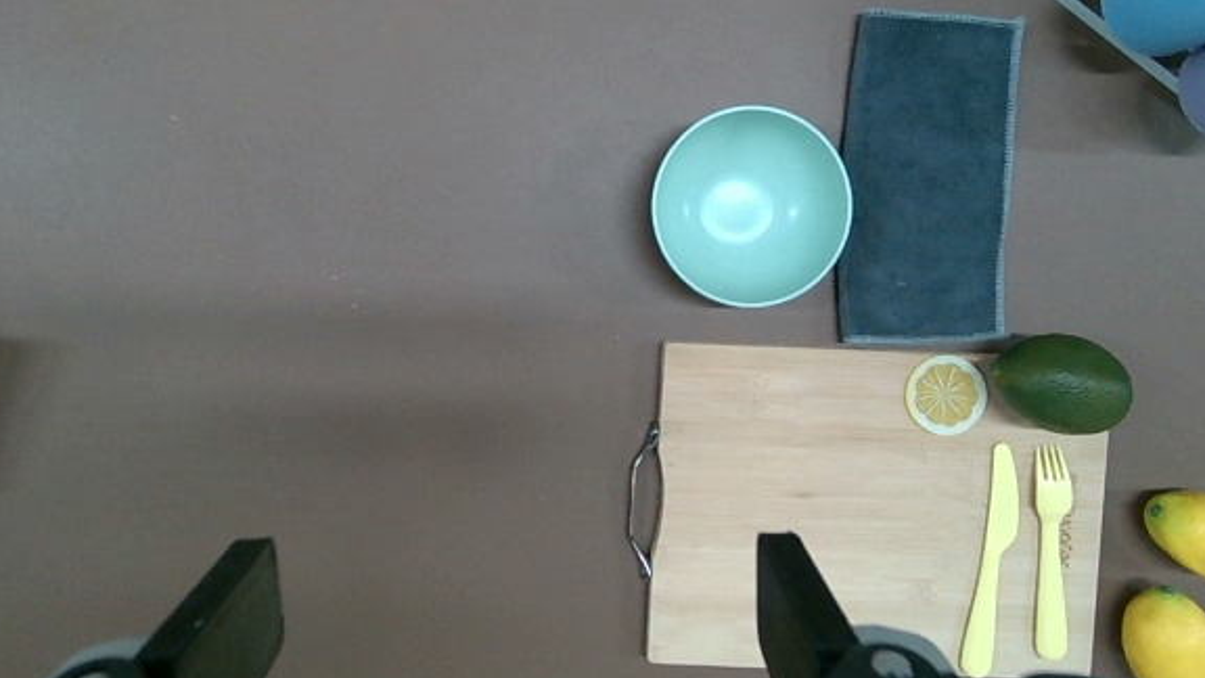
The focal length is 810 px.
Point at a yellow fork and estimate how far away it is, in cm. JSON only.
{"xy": [1047, 549], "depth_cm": 58.6}
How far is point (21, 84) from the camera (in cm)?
58.0
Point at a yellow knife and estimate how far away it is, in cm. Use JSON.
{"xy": [990, 559], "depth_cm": 58.6}
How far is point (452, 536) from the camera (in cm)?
59.3
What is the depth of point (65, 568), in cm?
59.2
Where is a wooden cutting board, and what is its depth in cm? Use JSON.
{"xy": [821, 480], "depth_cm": 58.4}
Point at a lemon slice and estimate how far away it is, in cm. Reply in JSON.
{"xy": [946, 394], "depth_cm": 58.0}
